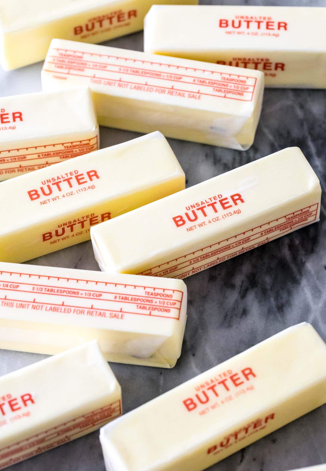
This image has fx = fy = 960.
### In this picture, how far from the camera is the stick of butter located at column 213, row 219? A rough figure will do. Say it as you would aloud.
Nineteen inches

### Please, the length of the stick of butter located at column 213, row 219? A rough figure will do. Say it as you would aloud.
Five inches

